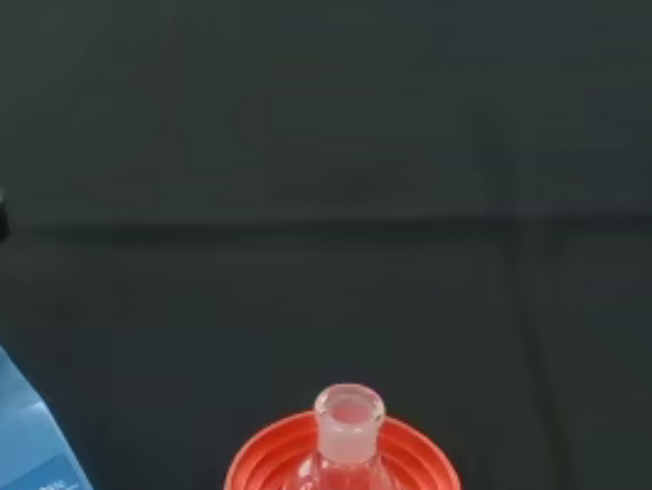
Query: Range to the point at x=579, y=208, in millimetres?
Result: 822 mm
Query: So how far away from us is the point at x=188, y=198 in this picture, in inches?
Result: 32.2 in
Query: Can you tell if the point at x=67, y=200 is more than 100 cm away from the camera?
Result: no
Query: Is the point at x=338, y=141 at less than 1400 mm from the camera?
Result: yes
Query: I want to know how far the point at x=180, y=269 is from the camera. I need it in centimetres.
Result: 77.2 cm
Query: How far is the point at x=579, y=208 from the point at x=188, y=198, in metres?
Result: 0.213 m
